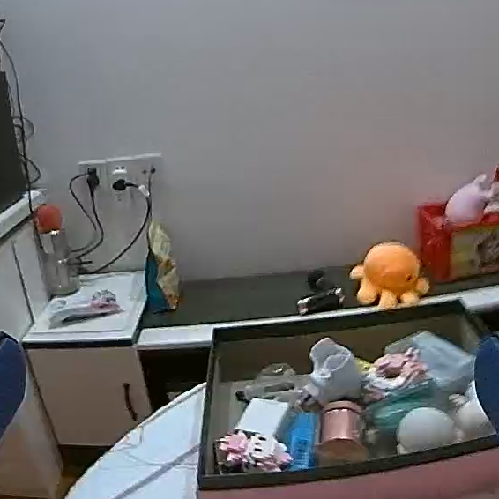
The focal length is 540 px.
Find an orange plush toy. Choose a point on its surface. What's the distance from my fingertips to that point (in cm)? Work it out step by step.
Where the fingertips would meet: pixel (245, 319), depth ~ 13.1 cm
Orange plush toy: pixel (388, 275), depth ~ 130.0 cm
Forward = object depth - fingertip depth = 130.0 - 13.1 = 116.9 cm
Right of the fingertips ~ 35.2 cm
Down from the fingertips ~ 20.6 cm
Distance = sqrt(forward**2 + right**2 + down**2) = sqrt(116.9**2 + 35.2**2 + 20.6**2) = 123.8 cm
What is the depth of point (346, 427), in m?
0.407
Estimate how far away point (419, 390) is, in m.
0.420
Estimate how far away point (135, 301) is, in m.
1.397
